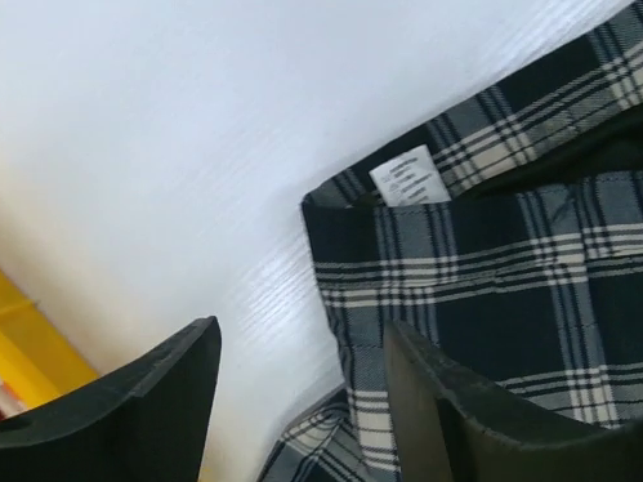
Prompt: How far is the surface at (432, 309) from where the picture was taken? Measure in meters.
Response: 0.251

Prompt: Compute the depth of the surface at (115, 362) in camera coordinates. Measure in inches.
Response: 12.4

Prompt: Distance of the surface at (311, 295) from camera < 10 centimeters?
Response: Nope

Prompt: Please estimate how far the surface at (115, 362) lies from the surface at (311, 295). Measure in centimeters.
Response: 13.7

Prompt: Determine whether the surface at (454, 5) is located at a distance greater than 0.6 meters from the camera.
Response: Nope

